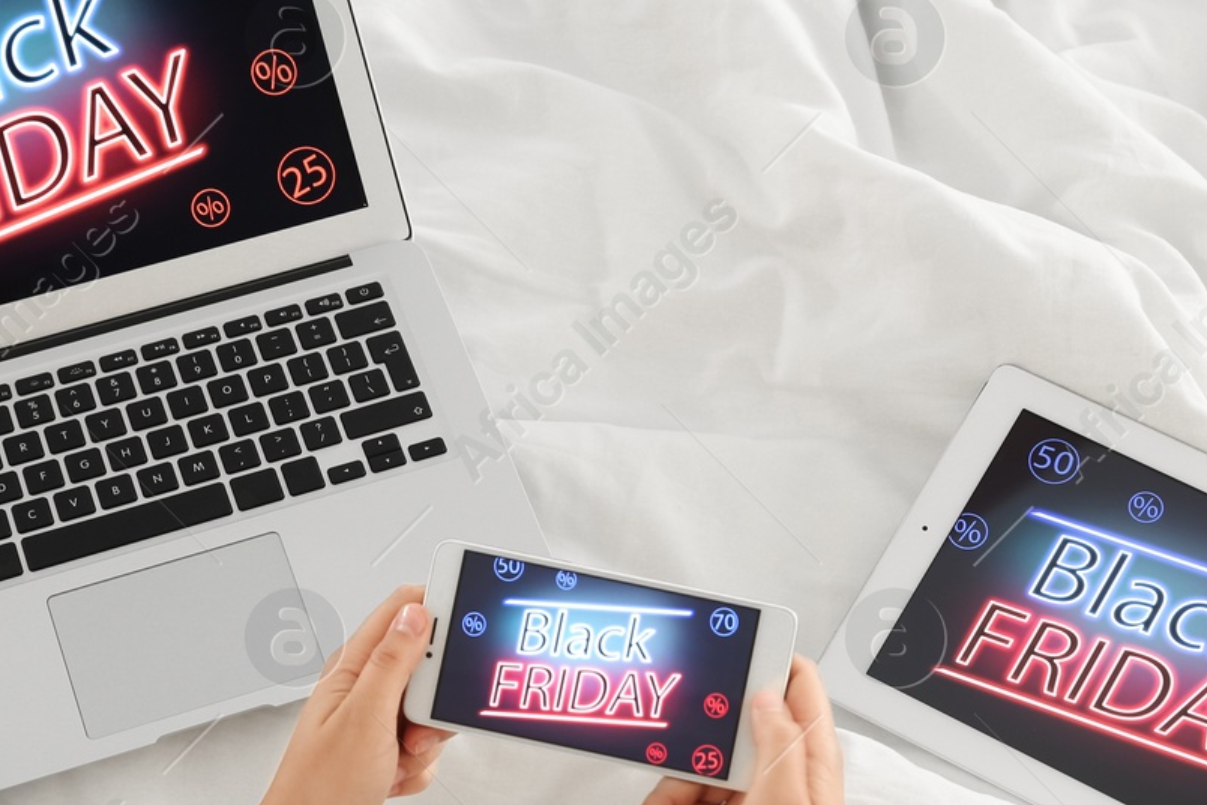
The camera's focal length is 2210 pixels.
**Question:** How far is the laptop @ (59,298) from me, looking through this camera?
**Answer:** roughly 1003 millimeters

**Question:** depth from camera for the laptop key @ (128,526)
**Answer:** roughly 969 millimeters

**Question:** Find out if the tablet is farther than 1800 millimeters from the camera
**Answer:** no

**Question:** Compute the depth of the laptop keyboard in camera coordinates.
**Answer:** roughly 986 millimeters

